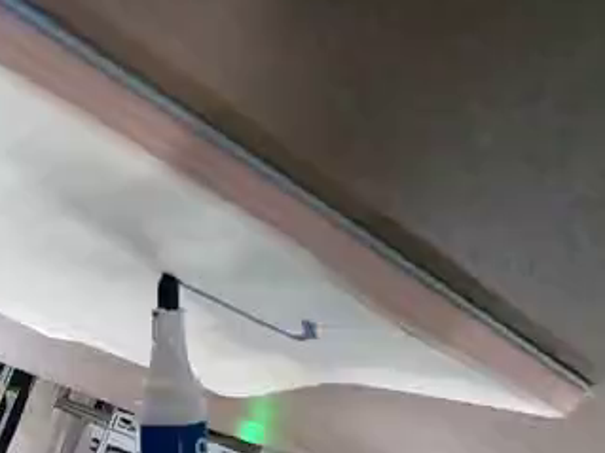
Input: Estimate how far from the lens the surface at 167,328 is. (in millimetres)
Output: Roughly 141 millimetres.
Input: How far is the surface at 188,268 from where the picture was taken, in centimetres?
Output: It's 13.1 centimetres away.
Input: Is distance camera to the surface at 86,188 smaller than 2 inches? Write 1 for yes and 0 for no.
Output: 0
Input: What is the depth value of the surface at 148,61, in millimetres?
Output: About 85 millimetres from the camera.
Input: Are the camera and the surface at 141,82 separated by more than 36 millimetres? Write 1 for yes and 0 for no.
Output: 1
